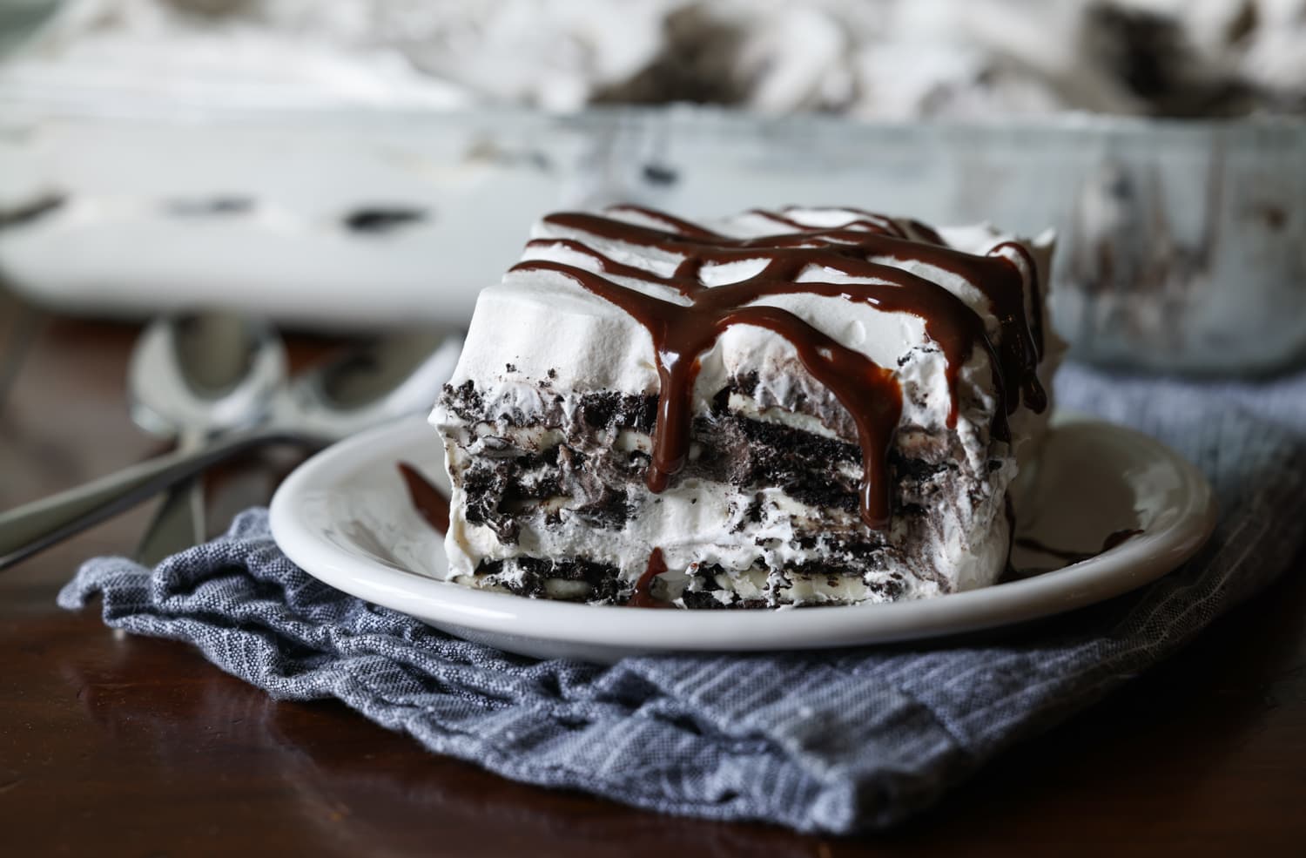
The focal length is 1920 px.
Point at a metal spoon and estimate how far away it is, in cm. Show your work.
Position in the image: (198, 404)
Edge pixels: (151, 565), (224, 315)
Size in pixels = √((224 − 151)² + (565 − 315)²) = 260 px
True size ≈ 6.2 cm
Depth = focal length × true size / size in pixels = 1920 × 6.2 / 260 = 45.8 cm
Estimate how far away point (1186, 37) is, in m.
0.500
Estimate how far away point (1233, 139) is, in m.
0.428
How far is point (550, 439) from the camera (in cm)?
30.1
